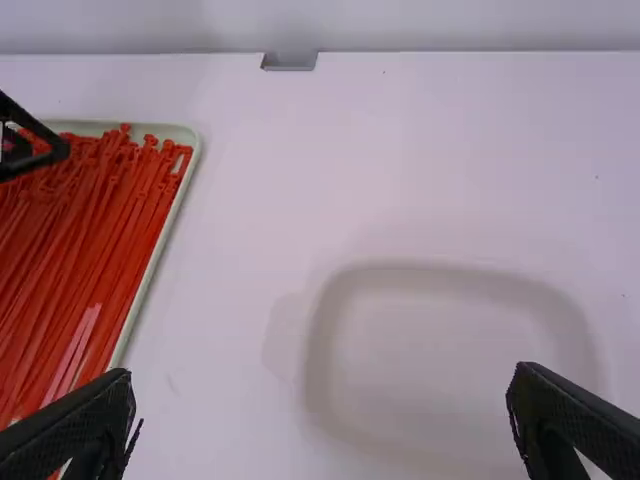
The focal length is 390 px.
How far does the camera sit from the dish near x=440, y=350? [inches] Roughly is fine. about 11 in
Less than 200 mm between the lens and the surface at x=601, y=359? no
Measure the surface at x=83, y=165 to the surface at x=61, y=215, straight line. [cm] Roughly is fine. about 6 cm
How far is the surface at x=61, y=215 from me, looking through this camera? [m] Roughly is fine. about 0.39 m
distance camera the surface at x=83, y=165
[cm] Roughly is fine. about 41 cm
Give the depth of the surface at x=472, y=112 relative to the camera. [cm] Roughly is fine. about 38 cm
